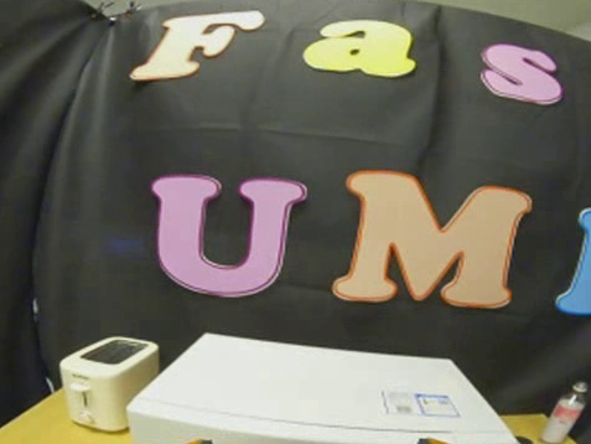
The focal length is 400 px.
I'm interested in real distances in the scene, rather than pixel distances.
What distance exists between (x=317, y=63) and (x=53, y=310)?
0.82 m

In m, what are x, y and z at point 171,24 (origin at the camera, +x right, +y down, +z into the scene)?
(-0.301, -0.565, 0.829)

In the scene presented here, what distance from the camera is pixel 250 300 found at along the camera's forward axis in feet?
2.37

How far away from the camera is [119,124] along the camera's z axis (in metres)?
0.81

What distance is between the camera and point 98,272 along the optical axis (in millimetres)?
764

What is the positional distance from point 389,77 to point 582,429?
966 millimetres

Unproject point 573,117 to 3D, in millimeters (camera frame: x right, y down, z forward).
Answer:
(550, -277, 643)

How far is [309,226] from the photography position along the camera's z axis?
726 mm

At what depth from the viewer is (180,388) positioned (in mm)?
403

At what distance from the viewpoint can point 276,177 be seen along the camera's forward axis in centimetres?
75.0

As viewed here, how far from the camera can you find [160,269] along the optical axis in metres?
0.76

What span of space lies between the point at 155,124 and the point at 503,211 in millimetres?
733

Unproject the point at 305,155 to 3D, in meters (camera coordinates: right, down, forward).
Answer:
(0.018, -0.145, 0.750)

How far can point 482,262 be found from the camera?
2.250 ft

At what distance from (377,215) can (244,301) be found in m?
0.31

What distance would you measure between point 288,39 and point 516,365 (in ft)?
2.99

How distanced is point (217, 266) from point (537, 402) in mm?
735

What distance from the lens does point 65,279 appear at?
755 millimetres
